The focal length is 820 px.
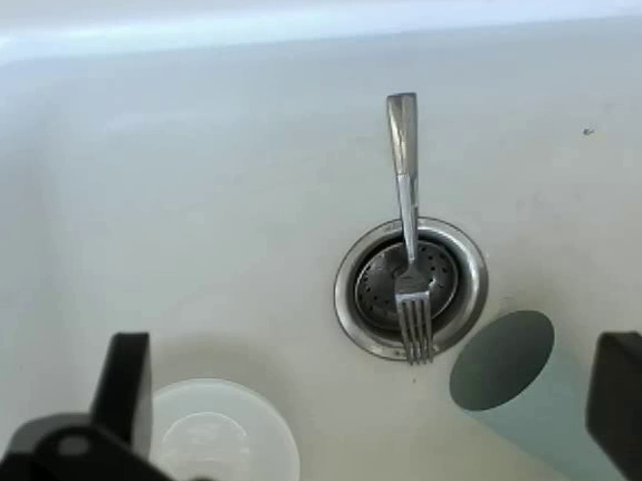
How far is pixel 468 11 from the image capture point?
14.61 inches

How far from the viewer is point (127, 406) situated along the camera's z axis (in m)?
0.124

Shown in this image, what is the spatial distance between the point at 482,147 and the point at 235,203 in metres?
0.172

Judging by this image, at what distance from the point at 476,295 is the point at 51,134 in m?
0.319

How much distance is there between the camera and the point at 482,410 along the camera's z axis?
0.558 meters

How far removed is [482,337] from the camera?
1.997ft

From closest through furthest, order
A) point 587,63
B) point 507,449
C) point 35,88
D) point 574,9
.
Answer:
point 574,9 → point 35,88 → point 587,63 → point 507,449

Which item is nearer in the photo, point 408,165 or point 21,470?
point 21,470

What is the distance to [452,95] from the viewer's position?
0.563m

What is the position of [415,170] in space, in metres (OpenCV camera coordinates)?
(0.063, -0.048, 0.576)

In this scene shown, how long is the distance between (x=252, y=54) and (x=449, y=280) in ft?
0.701

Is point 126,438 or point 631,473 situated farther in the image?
point 631,473

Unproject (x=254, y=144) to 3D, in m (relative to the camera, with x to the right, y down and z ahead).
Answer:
(-0.046, -0.065, 0.553)

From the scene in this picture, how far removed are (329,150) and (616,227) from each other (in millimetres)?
209

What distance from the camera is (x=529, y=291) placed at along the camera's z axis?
2.008 ft

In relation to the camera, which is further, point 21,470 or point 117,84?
point 117,84

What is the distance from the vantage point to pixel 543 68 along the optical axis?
1.851ft

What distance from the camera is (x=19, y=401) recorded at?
529 mm

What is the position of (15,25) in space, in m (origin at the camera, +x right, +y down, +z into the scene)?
(-0.134, -0.095, 0.350)

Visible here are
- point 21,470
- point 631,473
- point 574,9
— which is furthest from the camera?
point 574,9

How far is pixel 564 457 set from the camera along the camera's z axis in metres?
0.583

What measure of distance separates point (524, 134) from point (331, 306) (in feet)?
0.577

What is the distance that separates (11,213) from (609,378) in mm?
427
